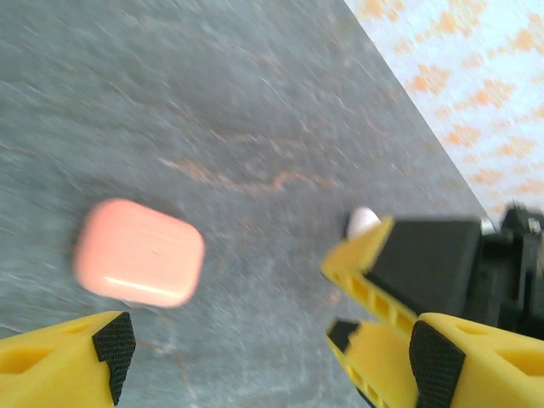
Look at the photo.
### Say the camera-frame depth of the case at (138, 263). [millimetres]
153 mm

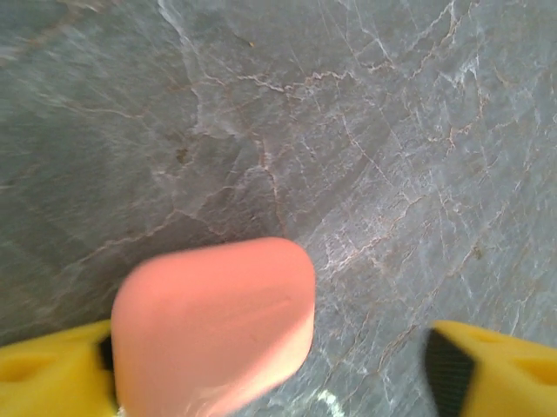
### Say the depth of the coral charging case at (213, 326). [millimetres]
78 mm

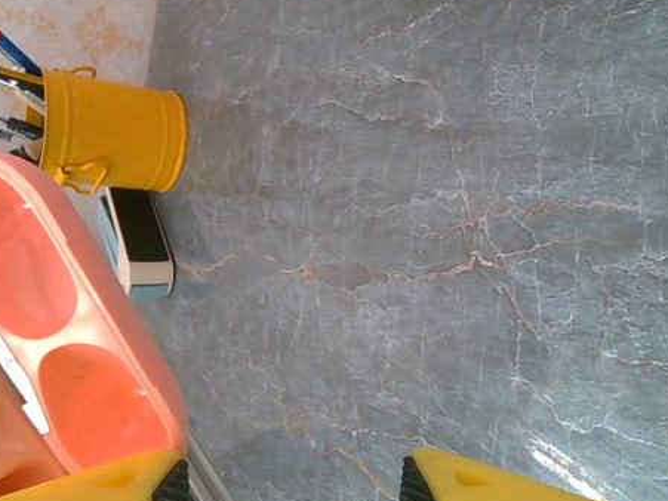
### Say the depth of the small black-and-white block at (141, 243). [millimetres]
502 mm

